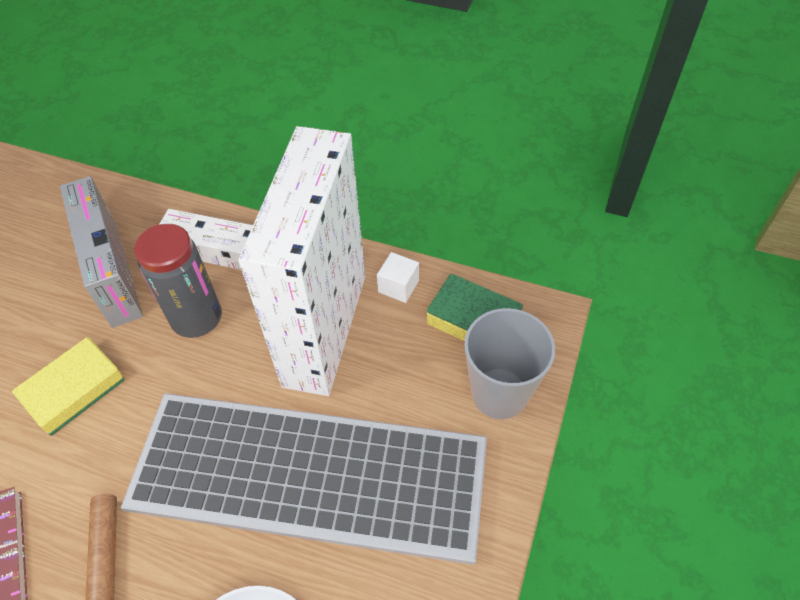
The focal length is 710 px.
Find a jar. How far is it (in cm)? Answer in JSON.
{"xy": [178, 279], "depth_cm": 74.3}
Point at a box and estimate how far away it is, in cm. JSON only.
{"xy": [307, 259], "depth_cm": 61.3}
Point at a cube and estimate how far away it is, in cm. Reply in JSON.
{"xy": [398, 277], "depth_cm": 83.7}
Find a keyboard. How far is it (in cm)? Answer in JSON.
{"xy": [312, 477], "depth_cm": 72.1}
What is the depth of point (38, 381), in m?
0.778
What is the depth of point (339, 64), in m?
2.368
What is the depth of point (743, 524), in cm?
148.1
